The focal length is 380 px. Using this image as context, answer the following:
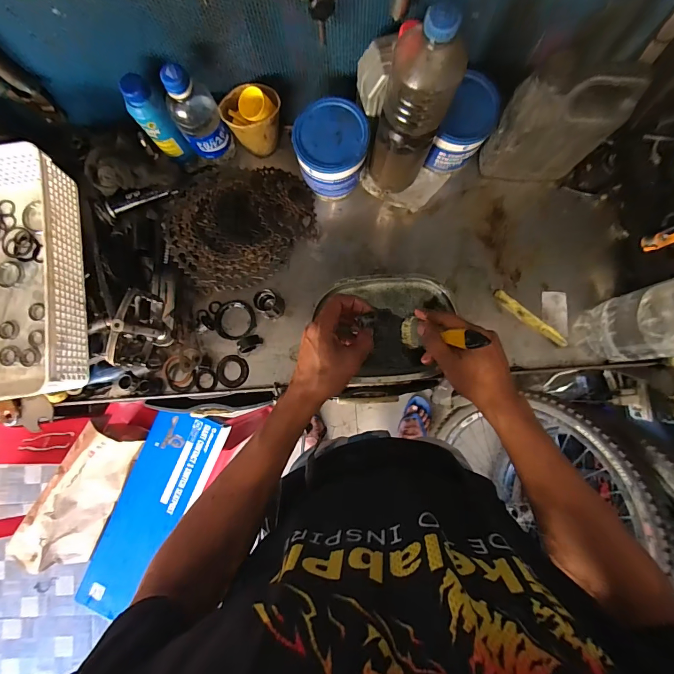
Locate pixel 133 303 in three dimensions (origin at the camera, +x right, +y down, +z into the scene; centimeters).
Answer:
(-25.2, -4.2, 46.5)

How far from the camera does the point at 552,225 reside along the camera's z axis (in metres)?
0.579

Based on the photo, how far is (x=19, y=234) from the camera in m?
0.556

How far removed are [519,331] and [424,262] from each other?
174 mm

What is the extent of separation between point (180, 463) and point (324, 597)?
78.2 centimetres

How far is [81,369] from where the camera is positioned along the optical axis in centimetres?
51.5

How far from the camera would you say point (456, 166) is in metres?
0.572

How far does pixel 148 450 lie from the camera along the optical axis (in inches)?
36.32

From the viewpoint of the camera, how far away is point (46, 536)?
0.791 meters

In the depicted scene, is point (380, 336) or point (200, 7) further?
point (380, 336)

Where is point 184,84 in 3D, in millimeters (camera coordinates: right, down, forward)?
(-184, -304, 452)

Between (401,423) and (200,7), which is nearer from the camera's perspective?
(200,7)

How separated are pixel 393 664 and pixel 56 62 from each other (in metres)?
0.704

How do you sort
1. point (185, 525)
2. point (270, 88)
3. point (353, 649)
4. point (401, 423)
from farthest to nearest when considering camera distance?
point (401, 423) → point (270, 88) → point (185, 525) → point (353, 649)

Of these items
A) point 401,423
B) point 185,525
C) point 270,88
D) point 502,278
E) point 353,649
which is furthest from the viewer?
point 401,423

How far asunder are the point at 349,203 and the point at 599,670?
0.567 metres

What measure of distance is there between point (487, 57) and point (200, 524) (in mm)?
676

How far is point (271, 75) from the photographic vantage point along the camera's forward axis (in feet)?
1.683

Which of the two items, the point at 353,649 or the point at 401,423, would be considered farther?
the point at 401,423

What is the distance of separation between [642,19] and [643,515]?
0.896 m

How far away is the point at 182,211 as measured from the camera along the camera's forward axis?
1.864ft

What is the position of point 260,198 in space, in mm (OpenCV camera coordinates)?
(-115, -209, 564)

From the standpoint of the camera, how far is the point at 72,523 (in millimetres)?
835
